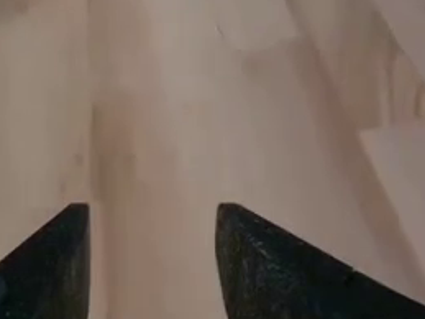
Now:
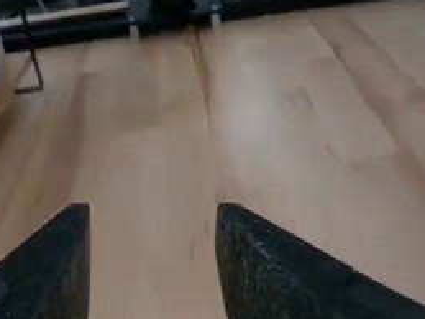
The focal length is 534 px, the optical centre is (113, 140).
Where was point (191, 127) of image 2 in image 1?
[68, 12]
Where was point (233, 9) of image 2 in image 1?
out of view
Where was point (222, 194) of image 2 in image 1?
[99, 112]
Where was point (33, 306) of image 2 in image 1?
on the gripper
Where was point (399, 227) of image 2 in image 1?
[288, 147]
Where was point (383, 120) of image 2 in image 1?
out of view
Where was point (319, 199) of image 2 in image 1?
[206, 111]
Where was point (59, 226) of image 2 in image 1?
on the gripper
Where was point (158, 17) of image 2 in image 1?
out of view
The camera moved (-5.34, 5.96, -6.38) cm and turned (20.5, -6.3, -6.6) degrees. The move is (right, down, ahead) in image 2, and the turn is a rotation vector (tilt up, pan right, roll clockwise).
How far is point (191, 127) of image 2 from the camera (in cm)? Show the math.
In image 1: (68, 12)
Lens distortion: small
Without the rotation = (68, 12) rotated by (-20.5, 6.3, 6.6) degrees = (131, 205)
Shift in y = 205 - 127 = 78 px
Pixels from centre = 205 - 140 = 65 px
Depth = (focal length × move down - pixels from centre × move ahead) / shift = (534 × 5.96 - 65 × (-6.38)) / 78 = (3182.64 - (-414.7)) / 78 = 3597.34 / 78 = 46.1 cm
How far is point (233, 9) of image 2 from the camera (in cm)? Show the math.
In image 1: out of view, so can't triangulate
Estimated depth ≈ 70.3 cm
